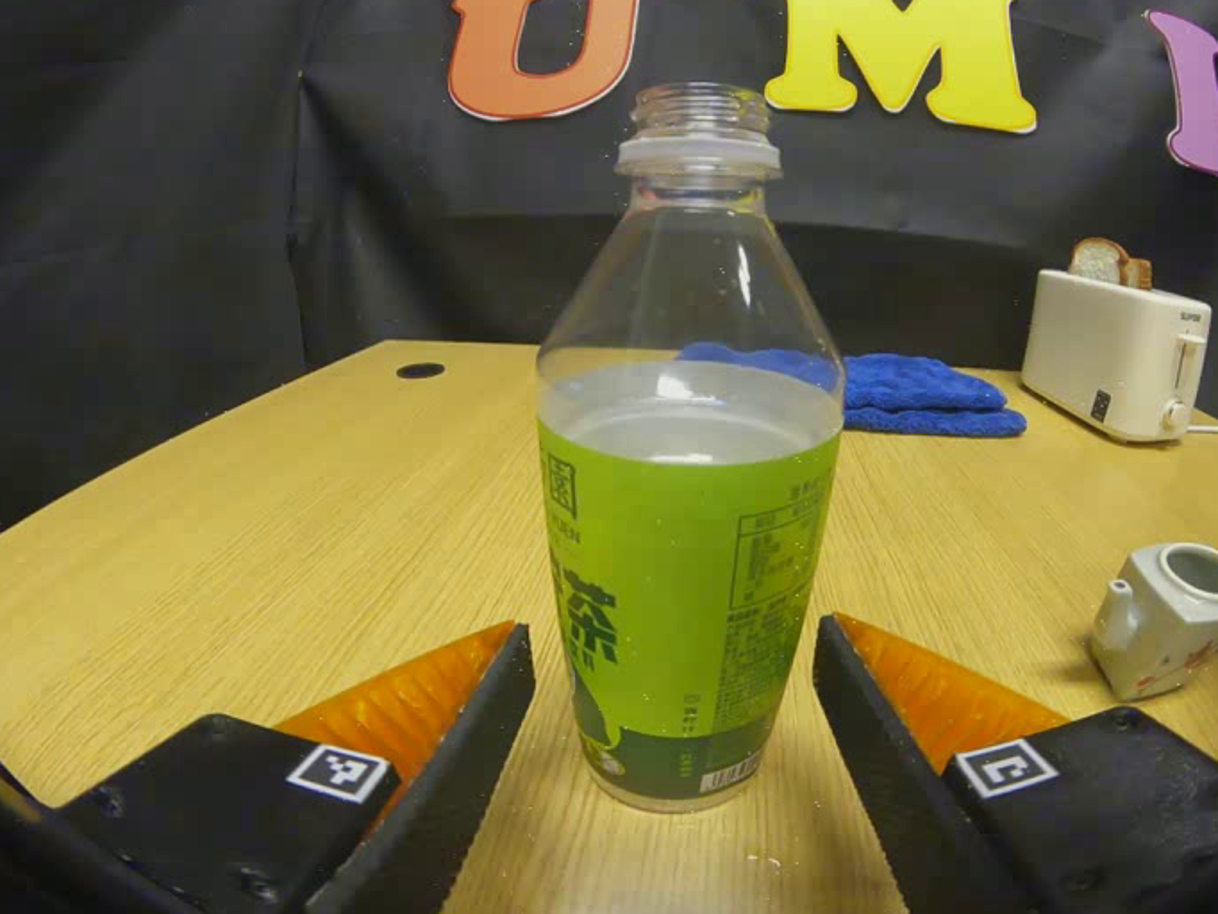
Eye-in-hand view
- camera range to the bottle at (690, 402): 95 mm
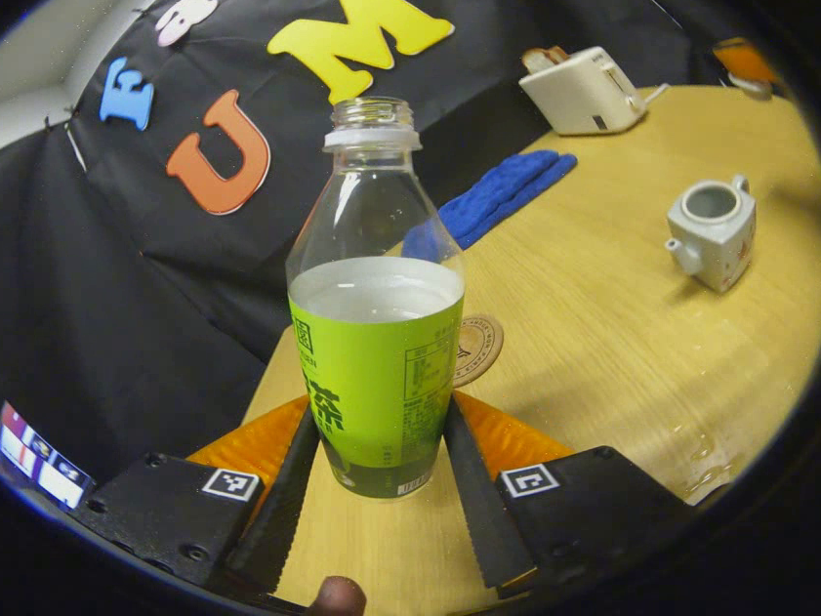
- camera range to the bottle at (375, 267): 85 mm
